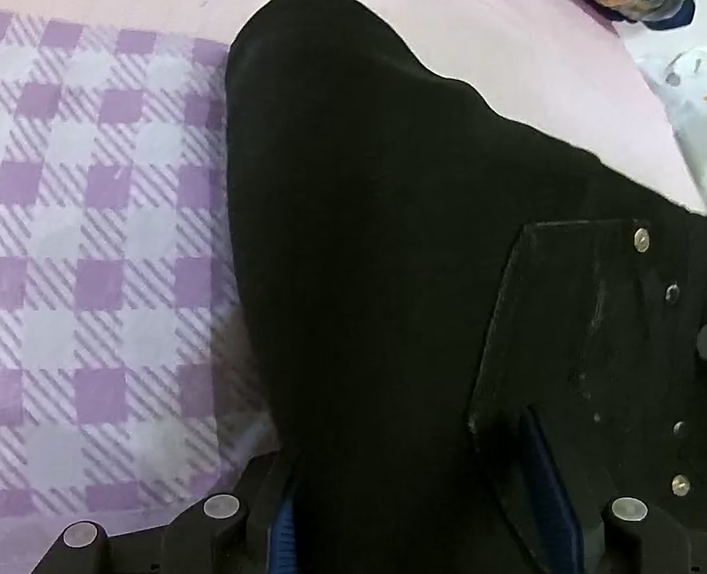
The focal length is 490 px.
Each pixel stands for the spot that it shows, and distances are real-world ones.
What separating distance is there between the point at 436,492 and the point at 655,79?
0.856 m

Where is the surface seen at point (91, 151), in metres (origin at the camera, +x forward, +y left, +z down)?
(0.117, 0.073, -0.036)

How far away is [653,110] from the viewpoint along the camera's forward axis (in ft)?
1.513

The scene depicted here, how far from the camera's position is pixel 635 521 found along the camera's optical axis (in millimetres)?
68

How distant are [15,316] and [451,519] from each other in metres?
0.120

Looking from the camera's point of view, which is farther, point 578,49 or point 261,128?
point 578,49

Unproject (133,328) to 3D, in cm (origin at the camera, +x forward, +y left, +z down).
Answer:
(11.1, 5.4, 1.0)

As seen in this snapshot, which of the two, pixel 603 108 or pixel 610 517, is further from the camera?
pixel 603 108

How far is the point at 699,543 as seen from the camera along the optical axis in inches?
2.44

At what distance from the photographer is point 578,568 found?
64 millimetres

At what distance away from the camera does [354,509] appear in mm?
115

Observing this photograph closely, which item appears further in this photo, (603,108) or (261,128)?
(603,108)

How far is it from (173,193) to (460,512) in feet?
0.380

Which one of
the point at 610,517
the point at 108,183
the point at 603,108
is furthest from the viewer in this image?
the point at 603,108

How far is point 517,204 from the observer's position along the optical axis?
0.491ft

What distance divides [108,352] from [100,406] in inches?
0.51

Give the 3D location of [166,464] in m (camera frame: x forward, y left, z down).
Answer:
(0.105, 0.045, 0.041)

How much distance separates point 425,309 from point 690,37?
896 millimetres

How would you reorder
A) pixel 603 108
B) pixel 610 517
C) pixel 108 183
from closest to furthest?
1. pixel 610 517
2. pixel 108 183
3. pixel 603 108

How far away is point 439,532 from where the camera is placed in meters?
0.117

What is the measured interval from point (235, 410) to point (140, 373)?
0.026 m

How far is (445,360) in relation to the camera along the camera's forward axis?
0.427 feet

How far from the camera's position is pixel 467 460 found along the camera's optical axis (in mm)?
123
